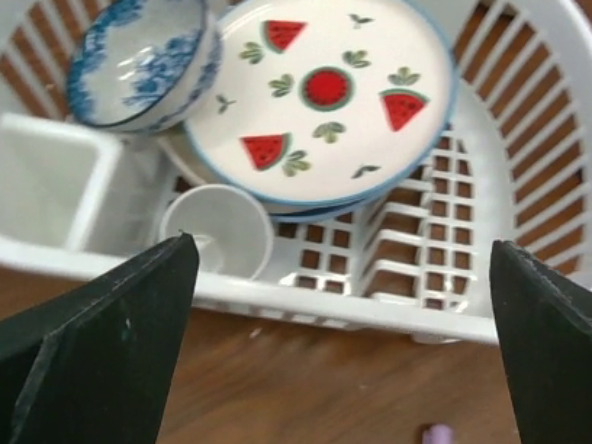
To sit at the horizontal centre of the frame, the basket located at column 32, row 190 should move right.
Left/right direction to push the white cup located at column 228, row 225 to the basket located at column 32, row 190: left.
